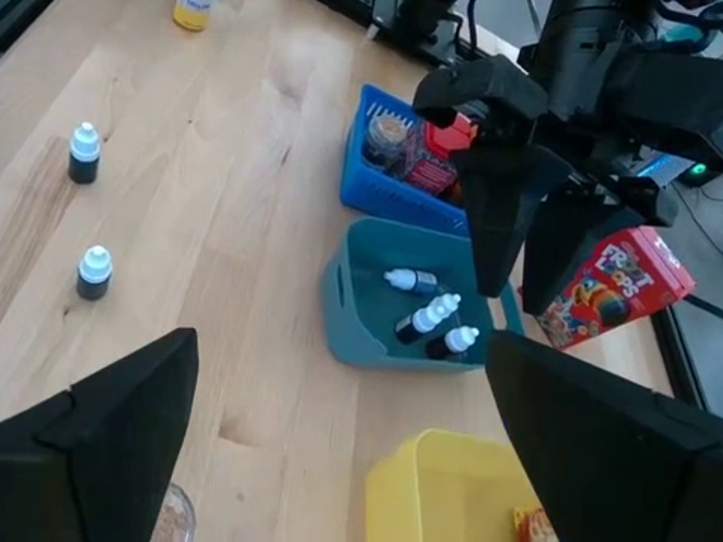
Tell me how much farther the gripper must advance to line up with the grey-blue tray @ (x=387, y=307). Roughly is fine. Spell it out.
twenty-seven centimetres
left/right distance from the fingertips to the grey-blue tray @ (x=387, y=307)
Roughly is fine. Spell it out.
right: six centimetres
